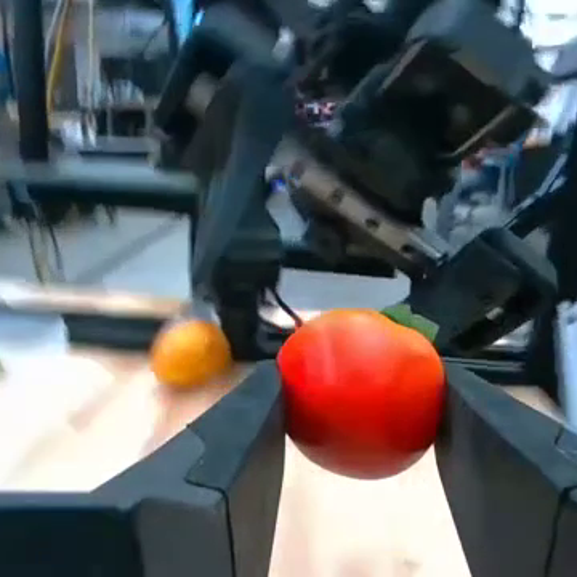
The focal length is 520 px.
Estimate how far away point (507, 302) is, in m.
0.230
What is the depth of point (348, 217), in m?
0.229
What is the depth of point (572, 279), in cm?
56.6
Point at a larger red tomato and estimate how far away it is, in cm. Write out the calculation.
Location: (359, 366)
Opposite edges: (352, 310), (376, 476)
Size in pixels = sqrt((376 - 352)^2 + (476 - 310)^2) = 168 px
True size: about 3.1 cm
Distance = focal length * true size / size in pixels = 520 * 3.1 / 168 = 9.6 cm
